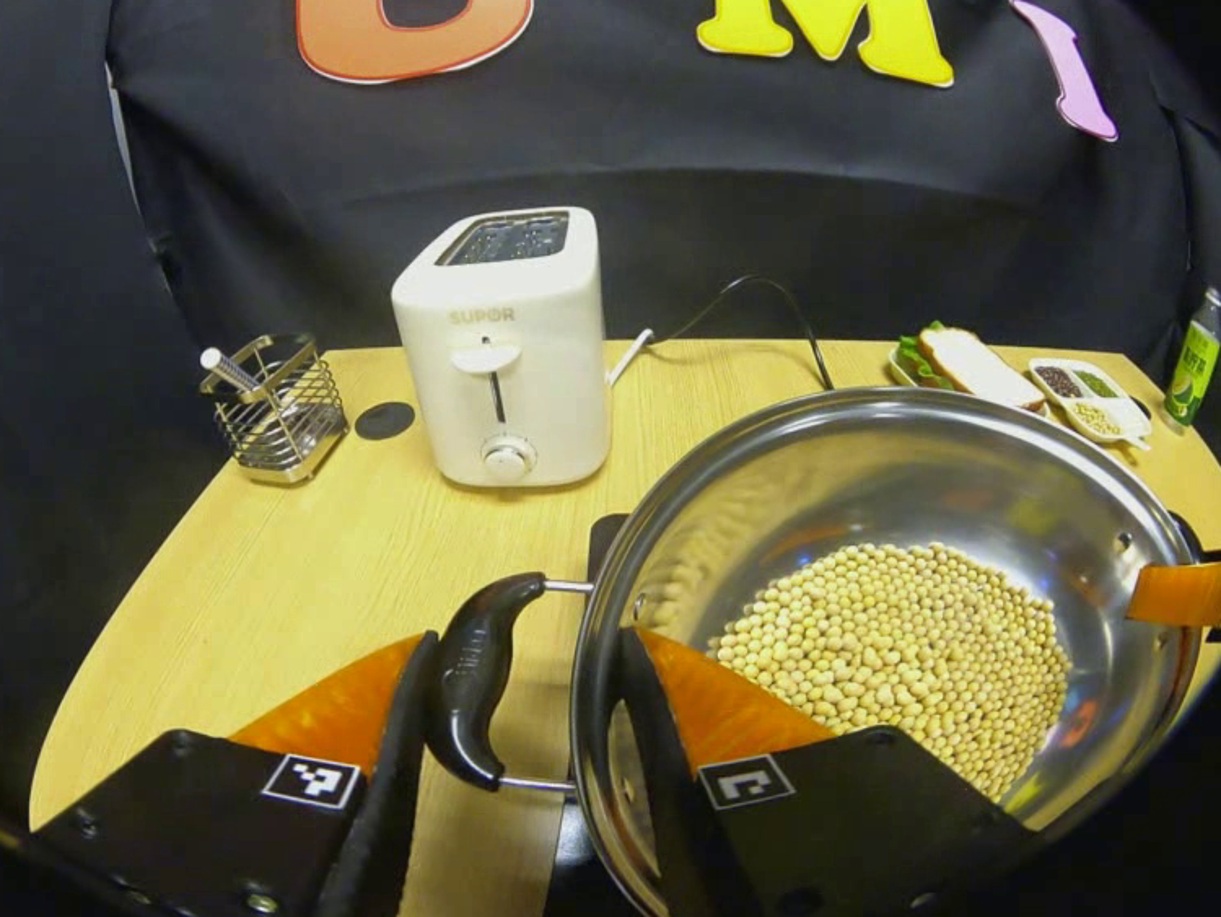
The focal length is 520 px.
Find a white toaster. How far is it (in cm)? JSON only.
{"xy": [495, 293], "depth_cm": 25.1}
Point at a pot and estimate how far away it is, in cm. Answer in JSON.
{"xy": [879, 465], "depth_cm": 20.3}
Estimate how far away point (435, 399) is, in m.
0.297
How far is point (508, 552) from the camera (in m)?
0.293
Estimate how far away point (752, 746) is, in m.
0.076
